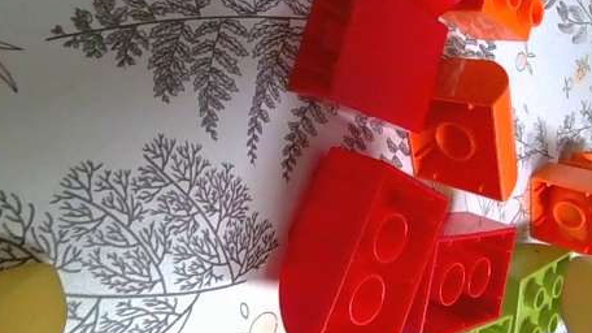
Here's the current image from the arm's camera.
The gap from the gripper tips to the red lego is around 34 millimetres.
